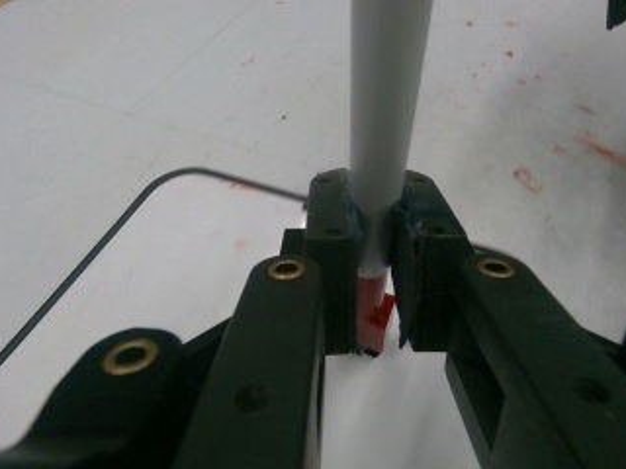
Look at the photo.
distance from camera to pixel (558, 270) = 15cm
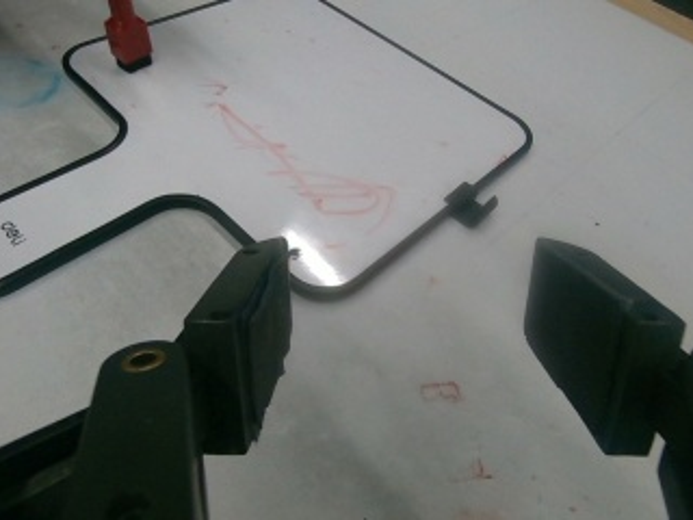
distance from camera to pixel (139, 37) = 23cm
